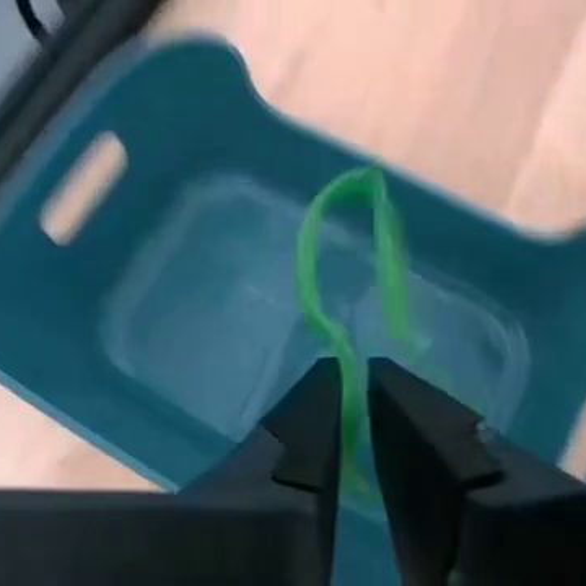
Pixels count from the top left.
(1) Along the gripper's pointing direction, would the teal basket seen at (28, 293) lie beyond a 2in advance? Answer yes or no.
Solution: no
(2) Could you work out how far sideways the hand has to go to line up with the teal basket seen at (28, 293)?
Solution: Maybe 8.3cm to the left.
